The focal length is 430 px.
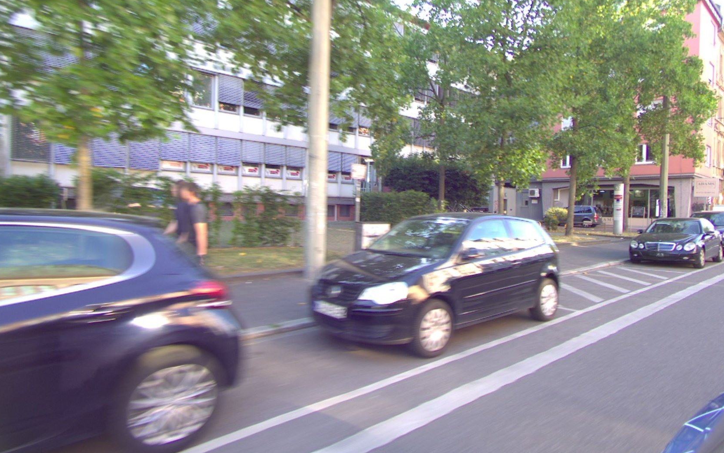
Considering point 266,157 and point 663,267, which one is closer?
point 663,267

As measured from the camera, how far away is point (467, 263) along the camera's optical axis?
489cm

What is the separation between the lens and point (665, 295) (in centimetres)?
778

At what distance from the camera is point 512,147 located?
15.5 metres

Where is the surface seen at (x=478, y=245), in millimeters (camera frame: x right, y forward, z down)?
(1320, 4909, 204)

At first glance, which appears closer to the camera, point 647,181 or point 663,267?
point 663,267

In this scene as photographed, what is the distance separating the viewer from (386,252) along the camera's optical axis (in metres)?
4.97

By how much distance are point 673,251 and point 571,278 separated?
16.3 ft

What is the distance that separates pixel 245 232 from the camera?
11.7m

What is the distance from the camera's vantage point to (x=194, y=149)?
22.1m

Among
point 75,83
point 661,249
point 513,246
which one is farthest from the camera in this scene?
point 661,249

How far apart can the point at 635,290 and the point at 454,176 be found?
683 inches

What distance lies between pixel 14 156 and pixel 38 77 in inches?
591

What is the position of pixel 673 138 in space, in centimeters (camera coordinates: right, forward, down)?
(1871, 2618, -511)

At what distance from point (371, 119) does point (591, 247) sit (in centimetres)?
972

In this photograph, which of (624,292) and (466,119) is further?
(466,119)

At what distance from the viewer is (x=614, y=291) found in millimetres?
8114

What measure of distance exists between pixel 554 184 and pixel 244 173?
2662 cm

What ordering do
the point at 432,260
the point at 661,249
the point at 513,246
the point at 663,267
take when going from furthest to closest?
the point at 661,249 → the point at 663,267 → the point at 513,246 → the point at 432,260

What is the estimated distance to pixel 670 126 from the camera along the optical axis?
80.7ft

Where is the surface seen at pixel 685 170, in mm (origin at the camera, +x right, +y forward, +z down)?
(22461, 30296, -3765)

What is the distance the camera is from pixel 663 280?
9.53 m

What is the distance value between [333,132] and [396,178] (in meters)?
5.84
